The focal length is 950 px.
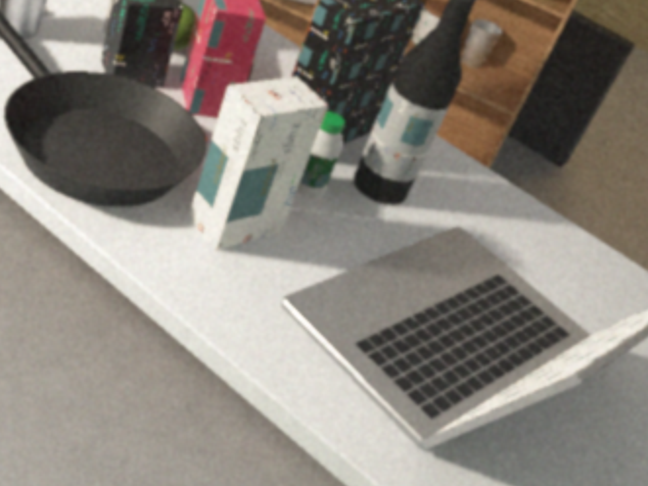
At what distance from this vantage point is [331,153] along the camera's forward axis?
1.168 m

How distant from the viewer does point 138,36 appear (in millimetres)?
1220

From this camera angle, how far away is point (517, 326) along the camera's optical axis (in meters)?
1.117

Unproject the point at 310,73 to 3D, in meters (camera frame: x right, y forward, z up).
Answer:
(-0.017, 1.209, 0.216)

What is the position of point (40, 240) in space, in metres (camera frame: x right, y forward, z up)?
(-0.647, 2.138, 0.006)

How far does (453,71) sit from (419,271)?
241mm

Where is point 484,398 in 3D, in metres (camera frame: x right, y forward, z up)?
(0.165, 1.006, -0.160)

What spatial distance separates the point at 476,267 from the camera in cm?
118.2

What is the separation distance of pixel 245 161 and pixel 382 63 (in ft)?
1.155

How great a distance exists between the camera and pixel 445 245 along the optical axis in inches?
47.09

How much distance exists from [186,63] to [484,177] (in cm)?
45.4

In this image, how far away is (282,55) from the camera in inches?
58.15

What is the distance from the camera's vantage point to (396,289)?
1.098 metres

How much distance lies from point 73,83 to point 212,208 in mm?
276

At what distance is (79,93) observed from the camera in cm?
118.0

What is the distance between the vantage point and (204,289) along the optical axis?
39.85 inches
